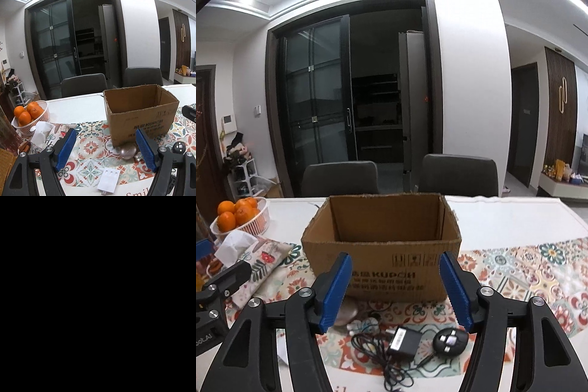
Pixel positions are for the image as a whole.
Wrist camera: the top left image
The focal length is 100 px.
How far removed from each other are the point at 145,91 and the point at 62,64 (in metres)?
1.461

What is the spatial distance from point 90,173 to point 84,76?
671mm

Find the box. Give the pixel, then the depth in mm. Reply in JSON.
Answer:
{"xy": [141, 113], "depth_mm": 242}

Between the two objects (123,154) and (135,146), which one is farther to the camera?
(135,146)

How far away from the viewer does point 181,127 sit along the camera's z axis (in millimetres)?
308

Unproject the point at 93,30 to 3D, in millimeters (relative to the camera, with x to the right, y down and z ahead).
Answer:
(-90, -1110, 1376)

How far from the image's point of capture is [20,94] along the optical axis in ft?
4.547

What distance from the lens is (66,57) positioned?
1439 millimetres

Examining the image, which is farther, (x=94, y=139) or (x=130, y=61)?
(x=130, y=61)

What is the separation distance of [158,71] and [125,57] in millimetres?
673

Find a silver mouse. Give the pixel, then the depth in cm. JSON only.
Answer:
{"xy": [128, 151], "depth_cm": 26.2}

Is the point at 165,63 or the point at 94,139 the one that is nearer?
the point at 94,139

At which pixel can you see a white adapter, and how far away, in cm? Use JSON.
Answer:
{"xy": [108, 180], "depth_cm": 19.9}

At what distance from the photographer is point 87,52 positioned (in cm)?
156.8

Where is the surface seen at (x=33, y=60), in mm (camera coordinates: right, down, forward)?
(-1107, -650, 1367)

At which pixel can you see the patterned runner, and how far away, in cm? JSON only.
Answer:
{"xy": [90, 147], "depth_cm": 32.7}

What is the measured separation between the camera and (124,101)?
0.388m

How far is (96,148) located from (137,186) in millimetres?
194

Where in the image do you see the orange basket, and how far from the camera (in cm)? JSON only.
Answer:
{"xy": [30, 115], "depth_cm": 41.0}

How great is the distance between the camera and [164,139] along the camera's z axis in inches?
11.38

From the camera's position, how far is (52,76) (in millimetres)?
1587

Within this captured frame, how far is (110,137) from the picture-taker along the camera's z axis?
35.8cm
